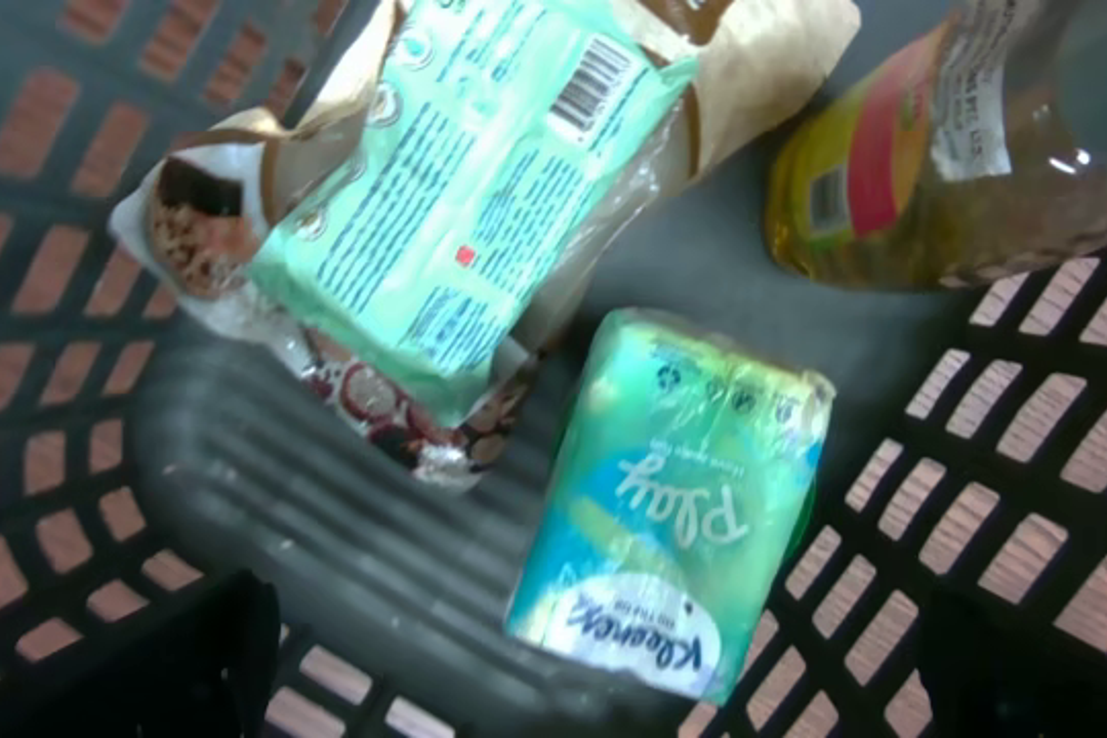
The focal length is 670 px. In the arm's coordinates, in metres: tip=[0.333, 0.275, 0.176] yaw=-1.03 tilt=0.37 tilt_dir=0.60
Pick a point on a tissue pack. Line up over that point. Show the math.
Tissue pack: at (673, 503)
Where the gripper would land: (582, 533)
Gap right in the picture ≈ 0.018 m
Gap up in the picture ≈ 0.007 m
Picture right, in the arm's axes = (cos(yaw), sin(yaw)) = (cos(-1.03), sin(-1.03)) = (0.515, -0.857)
Picture up, in the arm's axes = (-sin(yaw), cos(yaw)) = (0.857, 0.515)
Move = gap right * picture right + gap up * picture up = 0.018 * (0.515, -0.857) + 0.007 * (0.857, 0.515) = (0.015, -0.012) m
Target = tip + move = (0.333, 0.275) + (0.015, -0.012) = (0.348, 0.263) m
Distance to move = sqrt(0.015^2 + (-0.012)^2) = 0.019 m
Lined up before moving (within 0.02 m)? 0.019 < 0.02, so yes
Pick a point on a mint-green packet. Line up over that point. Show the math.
Mint-green packet: at (478, 195)
Where the gripper would land: (582, 533)
Gap right in the picture ≈ -0.032 m
Gap up in the picture ≈ 0.075 m
Picture right, in the arm's axes = (cos(yaw), sin(yaw)) = (cos(-1.03), sin(-1.03)) = (0.515, -0.857)
Picture up, in the arm's axes = (-sin(yaw), cos(yaw)) = (0.857, 0.515)
Move = gap right * picture right + gap up * picture up = -0.032 * (0.515, -0.857) + 0.075 * (0.857, 0.515) = (0.048, 0.066) m
Target = tip + move = (0.333, 0.275) + (0.048, 0.066) = (0.381, 0.341) m
Distance to move = sqrt(0.048^2 + 0.066^2) = 0.082 m
Lined up before moving (within 0.02 m)? 0.082 >= 0.02, so no
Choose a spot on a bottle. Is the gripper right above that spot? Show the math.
Bottle: at (927, 152)
Where the gripper would land: (582, 533)
Gap right in the picture ≈ 0.066 m
Gap up in the picture ≈ 0.073 m
Picture right, in the arm's axes = (cos(yaw), sin(yaw)) = (cos(-1.03), sin(-1.03)) = (0.515, -0.857)
Picture up, in the arm's axes = (-sin(yaw), cos(yaw)) = (0.857, 0.515)
Move = gap right * picture right + gap up * picture up = 0.066 * (0.515, -0.857) + 0.073 * (0.857, 0.515) = (0.097, -0.019) m
Target = tip + move = (0.333, 0.275) + (0.097, -0.019) = (0.430, 0.256) m
Distance to move = sqrt(0.097^2 + (-0.019)^2) = 0.099 m
Lined up (within 0.02 m)? 0.099 >= 0.02, so no
